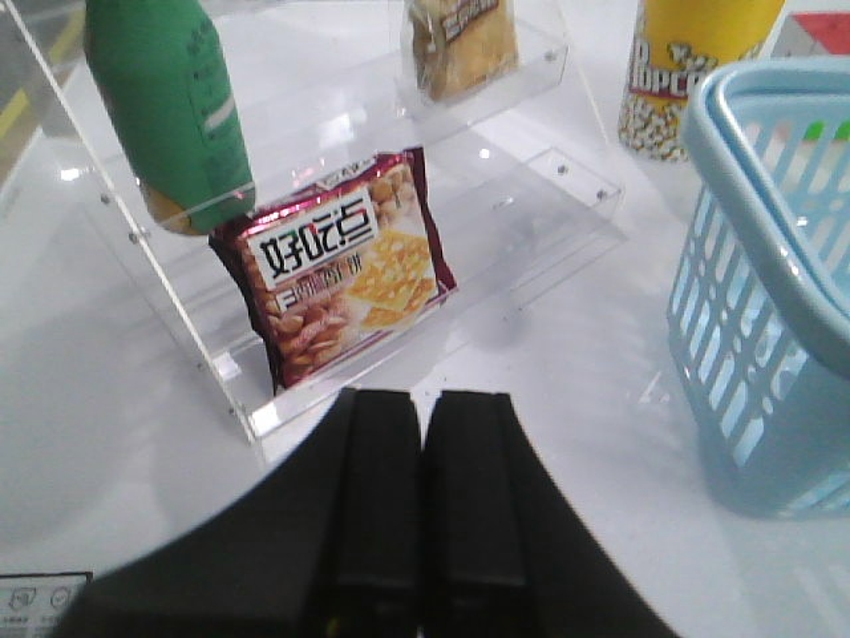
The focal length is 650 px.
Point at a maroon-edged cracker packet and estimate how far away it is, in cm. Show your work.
Location: (338, 265)
Endpoints: (248, 309), (433, 222)
Apparent size = √((433 − 248)² + (309 − 222)²) = 204 px
Physical size ≈ 13.5 cm
Distance = focal length × physical size ÷ apparent size = 650 × 13.5 ÷ 204 = 43.0 cm
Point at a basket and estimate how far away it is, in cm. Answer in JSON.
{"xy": [763, 398], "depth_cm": 33.0}
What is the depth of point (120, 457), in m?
0.405
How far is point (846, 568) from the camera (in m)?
0.360
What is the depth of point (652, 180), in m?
0.588
